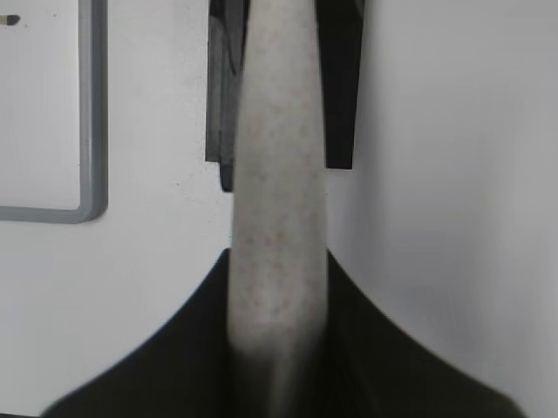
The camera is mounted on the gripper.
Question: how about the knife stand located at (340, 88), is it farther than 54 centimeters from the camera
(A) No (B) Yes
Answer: A

